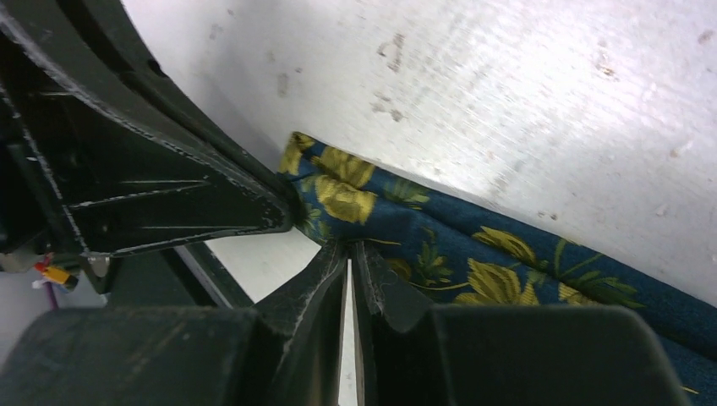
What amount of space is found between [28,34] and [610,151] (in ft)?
0.571

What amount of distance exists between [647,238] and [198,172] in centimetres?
15.0

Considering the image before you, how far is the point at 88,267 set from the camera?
0.294 metres

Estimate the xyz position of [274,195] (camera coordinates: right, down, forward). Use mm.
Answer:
(-32, -3, 145)

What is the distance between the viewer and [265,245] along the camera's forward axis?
194 millimetres

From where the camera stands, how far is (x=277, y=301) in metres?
0.083

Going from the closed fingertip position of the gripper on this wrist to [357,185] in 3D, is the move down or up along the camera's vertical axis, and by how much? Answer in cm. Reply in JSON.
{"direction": "up", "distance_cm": 2.5}

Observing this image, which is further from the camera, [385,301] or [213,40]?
[213,40]

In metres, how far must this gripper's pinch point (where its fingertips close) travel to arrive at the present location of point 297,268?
0.045

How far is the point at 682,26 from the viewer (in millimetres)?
98

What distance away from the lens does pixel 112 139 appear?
0.426 feet

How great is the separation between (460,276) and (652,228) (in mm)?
57

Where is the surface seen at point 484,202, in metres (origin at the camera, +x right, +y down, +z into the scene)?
(0.046, 0.000, 0.130)

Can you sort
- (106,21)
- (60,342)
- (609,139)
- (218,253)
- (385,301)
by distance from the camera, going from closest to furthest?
(60,342)
(385,301)
(609,139)
(106,21)
(218,253)

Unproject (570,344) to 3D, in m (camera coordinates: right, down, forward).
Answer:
(0.019, 0.012, 0.031)

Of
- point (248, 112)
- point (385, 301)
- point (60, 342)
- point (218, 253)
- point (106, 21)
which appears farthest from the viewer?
point (218, 253)

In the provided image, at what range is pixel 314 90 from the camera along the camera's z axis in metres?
0.168

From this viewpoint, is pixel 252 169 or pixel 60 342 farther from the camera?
pixel 252 169

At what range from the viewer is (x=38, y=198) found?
12.8 cm

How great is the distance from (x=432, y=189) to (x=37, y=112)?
0.136 metres

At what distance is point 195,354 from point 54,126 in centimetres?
13.3

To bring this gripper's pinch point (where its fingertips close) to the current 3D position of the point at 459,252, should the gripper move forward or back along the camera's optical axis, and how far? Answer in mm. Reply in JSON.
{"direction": "back", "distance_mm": 22}

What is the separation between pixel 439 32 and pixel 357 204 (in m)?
0.070

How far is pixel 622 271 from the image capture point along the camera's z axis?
0.107 meters

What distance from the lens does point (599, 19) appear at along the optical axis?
0.108m

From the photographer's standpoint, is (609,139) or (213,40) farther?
(213,40)

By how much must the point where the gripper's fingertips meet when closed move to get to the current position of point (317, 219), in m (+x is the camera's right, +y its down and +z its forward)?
(-0.013, -0.011, 0.003)
